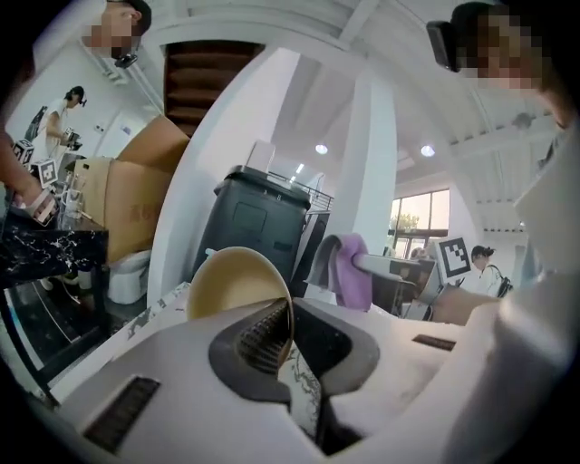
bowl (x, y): (236, 285)
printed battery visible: no
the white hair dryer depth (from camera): not in view
